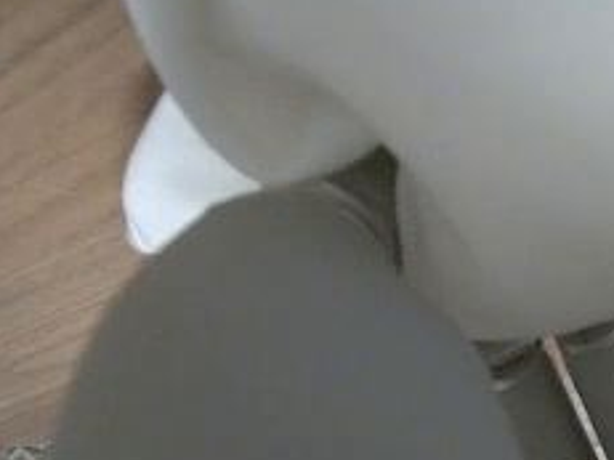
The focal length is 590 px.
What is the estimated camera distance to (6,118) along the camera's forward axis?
15.8 cm

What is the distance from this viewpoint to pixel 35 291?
0.765ft

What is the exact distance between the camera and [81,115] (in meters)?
0.157

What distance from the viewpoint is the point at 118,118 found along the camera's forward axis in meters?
0.158

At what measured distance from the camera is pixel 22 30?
0.137 meters

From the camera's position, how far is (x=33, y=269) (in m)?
0.221

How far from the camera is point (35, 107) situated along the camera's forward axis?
0.155 meters

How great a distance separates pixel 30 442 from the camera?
425 millimetres

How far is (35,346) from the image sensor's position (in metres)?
0.280

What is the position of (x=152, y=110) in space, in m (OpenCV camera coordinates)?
(-0.031, -0.023, 0.154)
